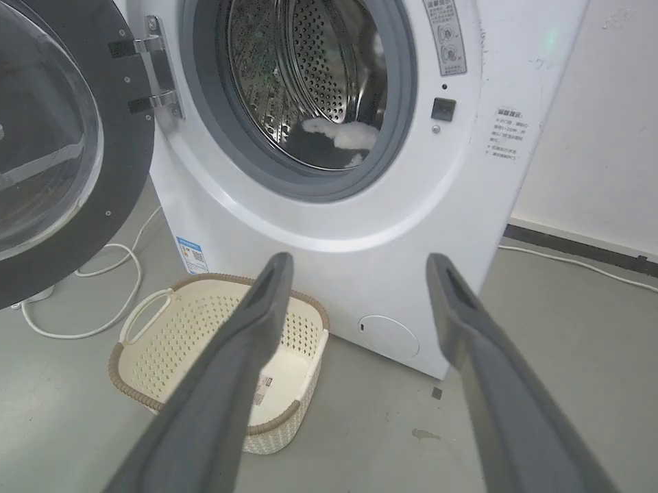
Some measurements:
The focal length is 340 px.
Q: Let me know whether the spot at 409,367 is farther from the camera than 130 centimetres.
1. Yes
2. No
A: 2
Q: What distance is the spot at 195,118 from the camera at?
1. 111 centimetres
2. 26 centimetres
3. 53 centimetres
A: 3
Q: How distant is the spot at 291,132 from the spot at 195,118?
1. 9 centimetres
2. 17 centimetres
3. 3 centimetres
4. 5 centimetres
A: 2
Q: distance from camera to the spot at 108,391?
1. 17 centimetres
2. 33 centimetres
3. 62 centimetres
A: 3
